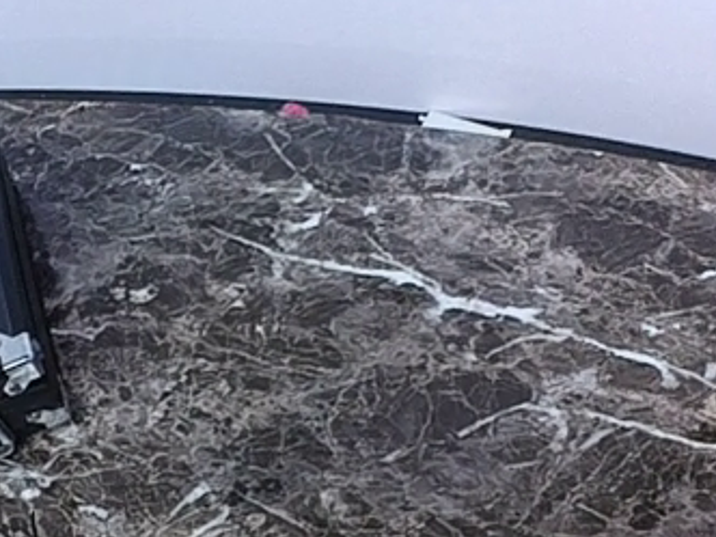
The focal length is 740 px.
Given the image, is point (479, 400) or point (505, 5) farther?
point (505, 5)

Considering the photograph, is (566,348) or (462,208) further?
(462,208)

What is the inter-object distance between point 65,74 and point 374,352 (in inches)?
13.89

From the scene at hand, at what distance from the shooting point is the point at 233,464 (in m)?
0.345

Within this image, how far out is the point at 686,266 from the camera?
1.389ft

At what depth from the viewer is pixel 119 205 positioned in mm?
456

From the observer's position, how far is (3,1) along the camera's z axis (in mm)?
496

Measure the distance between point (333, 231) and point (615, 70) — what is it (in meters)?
0.225

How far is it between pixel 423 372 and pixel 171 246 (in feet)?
0.554

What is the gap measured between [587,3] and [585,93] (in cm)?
7.2

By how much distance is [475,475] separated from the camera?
13.48 inches

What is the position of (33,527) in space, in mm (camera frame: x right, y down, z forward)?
(-158, 125, 321)

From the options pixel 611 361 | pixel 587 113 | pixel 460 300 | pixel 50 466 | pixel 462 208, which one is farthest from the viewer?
pixel 587 113

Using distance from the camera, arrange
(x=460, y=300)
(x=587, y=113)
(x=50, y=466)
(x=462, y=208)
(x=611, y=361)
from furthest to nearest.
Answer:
1. (x=587, y=113)
2. (x=462, y=208)
3. (x=460, y=300)
4. (x=611, y=361)
5. (x=50, y=466)

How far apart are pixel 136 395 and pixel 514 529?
0.202 m

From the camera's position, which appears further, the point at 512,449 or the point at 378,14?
the point at 378,14

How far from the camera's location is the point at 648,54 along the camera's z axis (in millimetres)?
461

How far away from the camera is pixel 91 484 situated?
13.27 inches

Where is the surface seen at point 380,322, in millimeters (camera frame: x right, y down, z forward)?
(12, 29, 398)

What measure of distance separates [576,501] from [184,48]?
403 millimetres

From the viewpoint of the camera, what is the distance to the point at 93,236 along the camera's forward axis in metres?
0.440

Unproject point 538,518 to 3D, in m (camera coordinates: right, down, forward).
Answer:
(0.087, 0.115, 0.328)

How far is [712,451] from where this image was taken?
0.347 m
